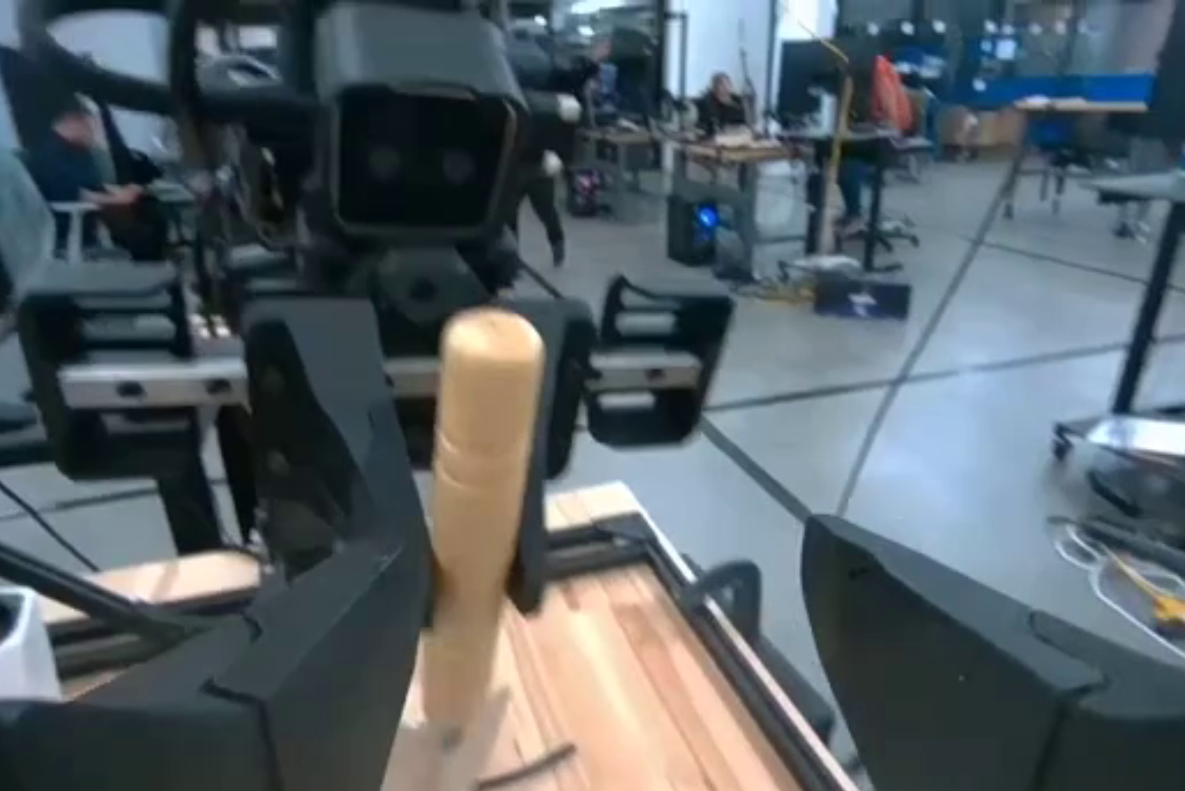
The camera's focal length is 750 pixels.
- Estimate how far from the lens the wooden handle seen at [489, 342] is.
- 0.121 m.
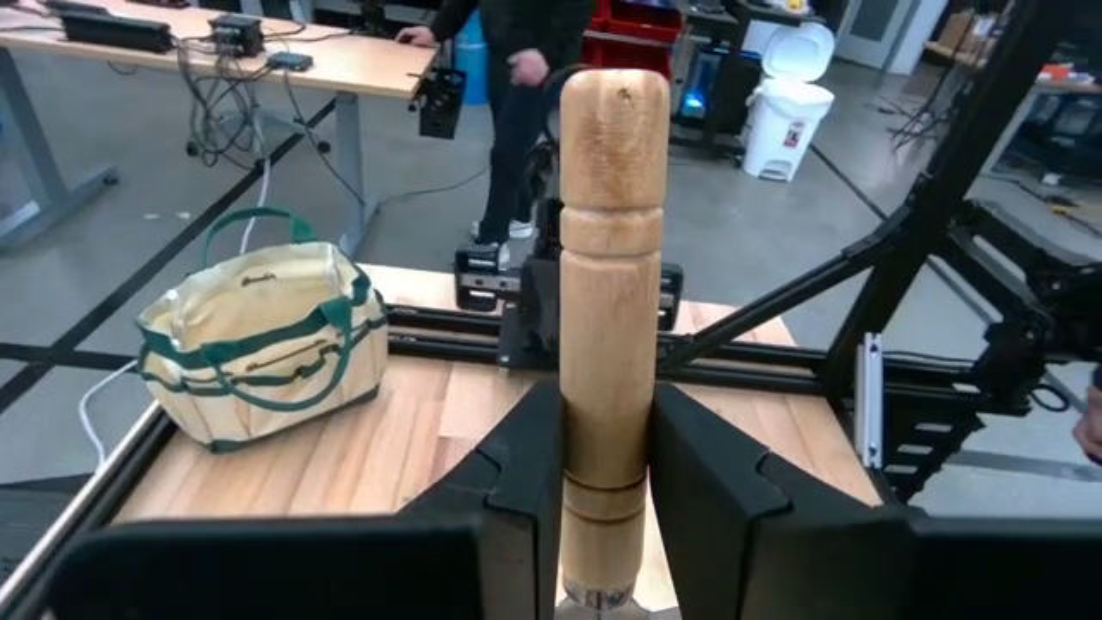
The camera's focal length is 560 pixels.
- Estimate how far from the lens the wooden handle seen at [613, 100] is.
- 0.078 m.
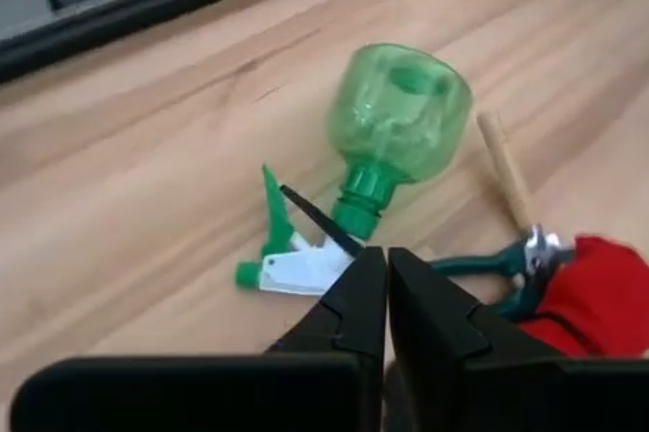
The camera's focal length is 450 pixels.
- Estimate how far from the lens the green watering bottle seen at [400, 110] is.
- 0.264 m.
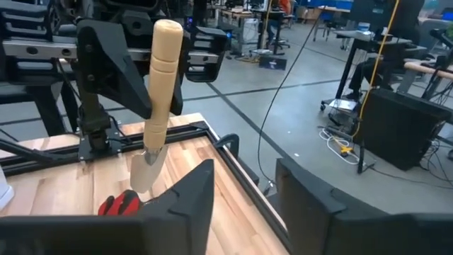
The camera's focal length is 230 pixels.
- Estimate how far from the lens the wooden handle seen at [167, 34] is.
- 0.128 m.
